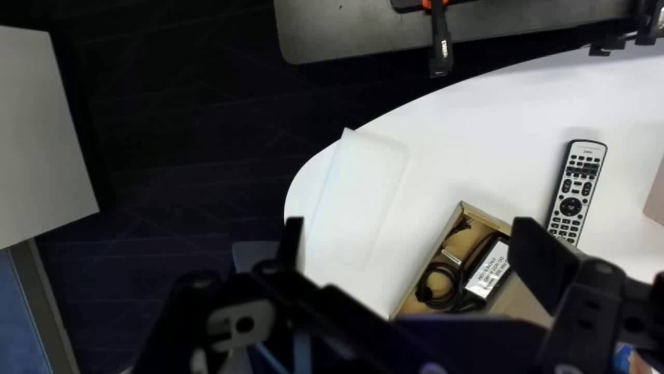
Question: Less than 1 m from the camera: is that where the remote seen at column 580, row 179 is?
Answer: Yes

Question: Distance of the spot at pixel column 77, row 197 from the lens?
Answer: ~1.60 m

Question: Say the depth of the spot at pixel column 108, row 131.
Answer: ~1.64 m

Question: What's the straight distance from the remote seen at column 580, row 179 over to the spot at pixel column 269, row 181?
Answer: ~1.16 m

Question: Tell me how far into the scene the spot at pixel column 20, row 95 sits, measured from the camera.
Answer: ~1.37 m

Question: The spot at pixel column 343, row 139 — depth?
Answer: ~0.64 m

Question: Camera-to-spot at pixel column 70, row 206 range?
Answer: ~1.57 m

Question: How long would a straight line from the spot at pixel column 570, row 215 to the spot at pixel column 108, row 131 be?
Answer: ~1.73 m

